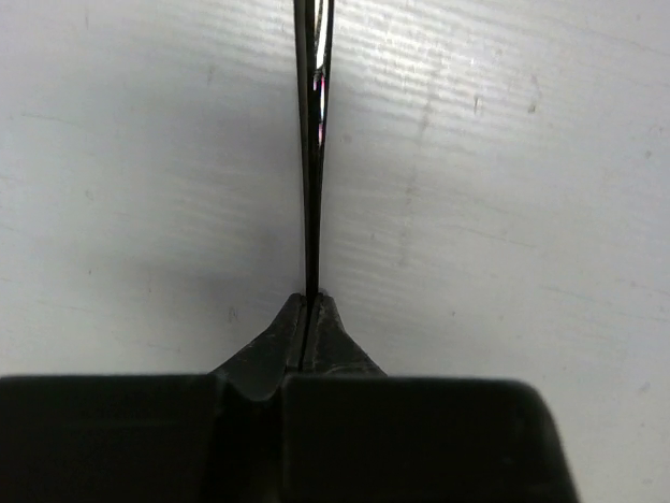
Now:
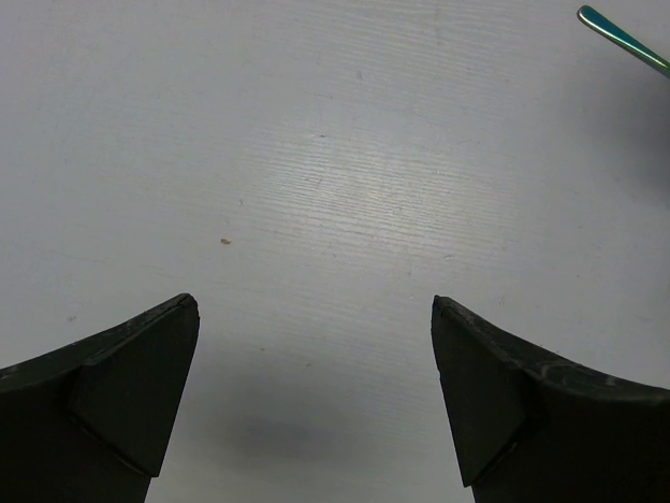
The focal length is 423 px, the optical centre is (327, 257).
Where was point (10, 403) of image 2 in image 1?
on the gripper
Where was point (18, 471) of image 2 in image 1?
on the gripper
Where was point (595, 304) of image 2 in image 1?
out of view
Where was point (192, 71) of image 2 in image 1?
out of view
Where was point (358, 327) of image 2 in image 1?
out of view
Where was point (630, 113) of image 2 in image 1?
out of view
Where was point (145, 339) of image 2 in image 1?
on the gripper
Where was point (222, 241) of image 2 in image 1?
out of view
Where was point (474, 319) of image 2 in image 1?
on the gripper
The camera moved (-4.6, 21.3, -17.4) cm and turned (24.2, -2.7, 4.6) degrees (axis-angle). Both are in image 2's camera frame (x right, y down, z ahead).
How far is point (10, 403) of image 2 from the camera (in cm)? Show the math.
In image 1: it moves with the camera, so can't triangulate
Depth ≈ 6.4 cm
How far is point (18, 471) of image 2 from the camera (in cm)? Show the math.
In image 1: it moves with the camera, so can't triangulate
Depth ≈ 6.7 cm
